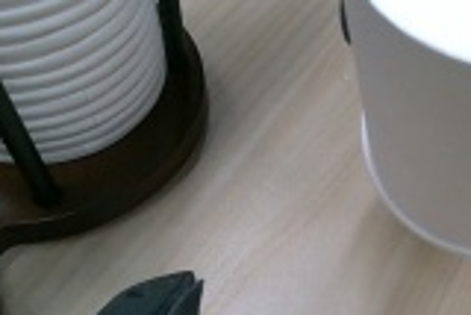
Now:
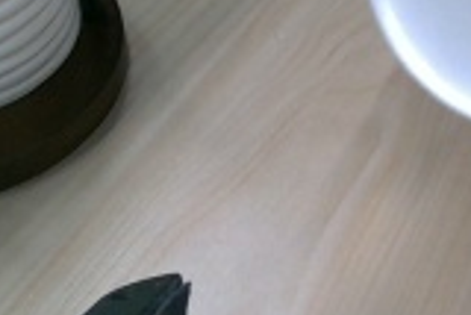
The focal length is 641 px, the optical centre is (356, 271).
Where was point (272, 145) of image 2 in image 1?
[339, 182]
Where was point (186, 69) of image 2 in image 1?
[260, 111]
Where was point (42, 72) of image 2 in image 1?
[134, 119]
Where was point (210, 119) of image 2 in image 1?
[282, 158]
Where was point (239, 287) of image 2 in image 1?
out of view
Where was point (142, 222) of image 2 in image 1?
[223, 255]
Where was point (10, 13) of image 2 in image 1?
[111, 70]
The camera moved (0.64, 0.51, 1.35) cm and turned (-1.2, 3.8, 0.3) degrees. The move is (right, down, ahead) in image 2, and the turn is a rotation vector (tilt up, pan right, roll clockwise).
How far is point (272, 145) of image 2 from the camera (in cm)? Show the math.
Match in image 1: (339, 182)
Lens distortion: small
With the camera's turn undone = (339, 182) rotated by (1.2, -3.8, -0.3) degrees = (296, 168)
Shift in x = 296 - 272 = 24 px
Pixels from centre = 296 - 356 = -60 px
Depth = (focal length * move right - pixels from centre * move ahead) / shift = (641 * 0.64 - (-60) * 1.35) / 24 = (410.24 - (-81)) / 24 = 491.24 / 24 = 20.5 cm
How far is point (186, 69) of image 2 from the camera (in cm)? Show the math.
Match in image 1: (260, 111)
Lens distortion: small
With the camera's turn undone = (260, 111) rotated by (1.2, -3.8, -0.3) degrees = (214, 95)
Shift in x = 214 - 186 = 28 px
Pixels from centre = 214 - 356 = -142 px
Depth = (focal length * move right - pixels from centre * move ahead) / shift = (641 * 0.64 - (-142) * 1.35) / 28 = (410.24 - (-191.7)) / 28 = 601.94 / 28 = 21.5 cm
